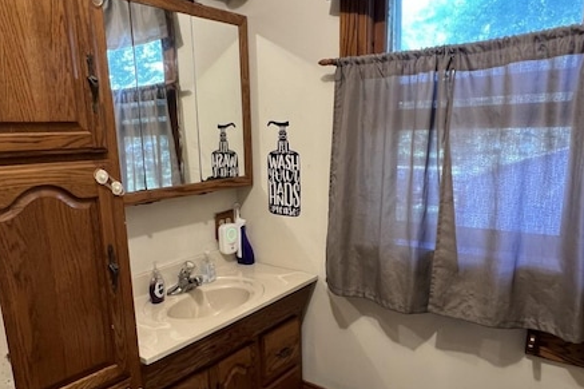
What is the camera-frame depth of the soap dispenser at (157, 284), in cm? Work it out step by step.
Opposite edges: (155, 267), (155, 305)
True span parallel to the image plane ≈ 15.5 cm
Span in pixels = 305 - 267 = 38 px
Focal length ≈ 450 px
Distance from the camera = focal length × true span / span in pixels = 450 × 15.5 / 38 = 183.6 cm
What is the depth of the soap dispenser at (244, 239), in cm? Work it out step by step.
Opposite edges: (240, 208), (243, 265)
True span parallel to the image plane ≈ 28.3 cm
Span in pixels = √((243 - 240)² + (265 - 208)²) = 57 px
Distance from the camera = focal length × true span / span in pixels = 450 × 28.3 / 57 = 223.4 cm
